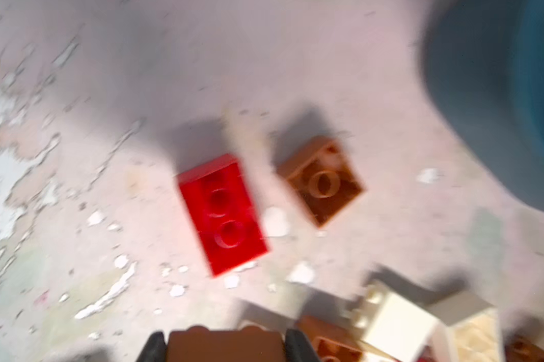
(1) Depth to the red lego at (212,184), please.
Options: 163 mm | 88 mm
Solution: 163 mm
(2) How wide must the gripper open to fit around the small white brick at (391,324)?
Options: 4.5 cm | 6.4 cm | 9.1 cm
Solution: 4.5 cm
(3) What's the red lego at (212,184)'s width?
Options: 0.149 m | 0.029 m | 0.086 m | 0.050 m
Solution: 0.029 m
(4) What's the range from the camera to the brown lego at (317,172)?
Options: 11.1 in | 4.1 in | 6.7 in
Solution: 6.7 in
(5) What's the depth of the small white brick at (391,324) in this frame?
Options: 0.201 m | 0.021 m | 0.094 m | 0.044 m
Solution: 0.201 m
